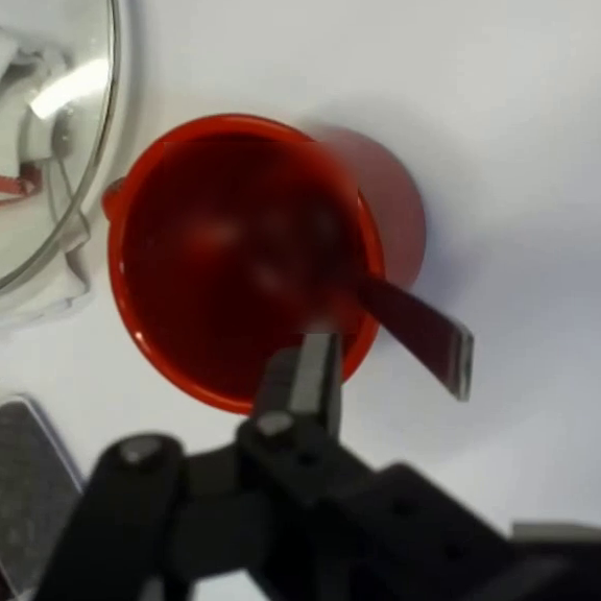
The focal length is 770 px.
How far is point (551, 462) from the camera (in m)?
0.29
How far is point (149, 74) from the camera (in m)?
0.31
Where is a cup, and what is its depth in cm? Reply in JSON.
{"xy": [253, 209], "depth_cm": 28.6}
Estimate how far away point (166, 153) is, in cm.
22.2
